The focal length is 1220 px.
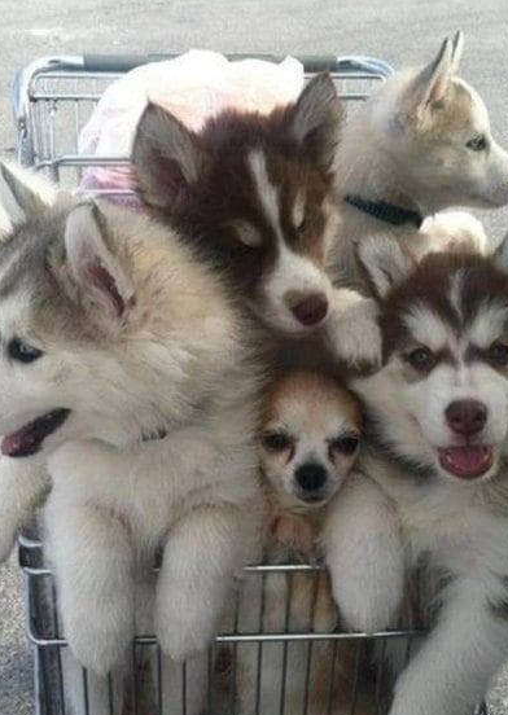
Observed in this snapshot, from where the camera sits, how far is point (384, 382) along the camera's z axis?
1881 mm

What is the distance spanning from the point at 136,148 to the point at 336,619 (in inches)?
35.3

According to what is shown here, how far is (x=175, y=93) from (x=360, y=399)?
4.14 ft

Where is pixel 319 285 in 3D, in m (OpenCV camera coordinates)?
(0.12, -0.13, 2.17)

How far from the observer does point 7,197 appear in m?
2.01

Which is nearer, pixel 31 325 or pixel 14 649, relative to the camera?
pixel 31 325

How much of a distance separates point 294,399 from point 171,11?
9.72 metres

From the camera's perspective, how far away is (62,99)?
299 cm

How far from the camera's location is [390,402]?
1.88 meters

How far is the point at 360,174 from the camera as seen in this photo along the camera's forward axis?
3110 millimetres

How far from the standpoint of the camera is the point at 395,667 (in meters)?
2.00

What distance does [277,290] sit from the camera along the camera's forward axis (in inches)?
85.0

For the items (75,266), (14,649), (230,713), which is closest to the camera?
(75,266)

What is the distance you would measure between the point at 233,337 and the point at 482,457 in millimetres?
422

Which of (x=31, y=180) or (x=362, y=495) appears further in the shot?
(x=31, y=180)

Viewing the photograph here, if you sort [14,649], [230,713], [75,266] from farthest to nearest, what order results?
[14,649], [230,713], [75,266]

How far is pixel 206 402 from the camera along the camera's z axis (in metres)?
1.86

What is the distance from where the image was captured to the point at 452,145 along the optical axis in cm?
323

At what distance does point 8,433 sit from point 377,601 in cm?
60

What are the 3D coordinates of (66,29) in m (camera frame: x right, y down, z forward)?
(-1.56, -2.74, 10.21)

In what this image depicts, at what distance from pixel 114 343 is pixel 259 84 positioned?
144 cm

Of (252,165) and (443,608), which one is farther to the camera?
(252,165)

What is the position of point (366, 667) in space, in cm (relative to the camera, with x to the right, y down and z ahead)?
(19, 52, 203)
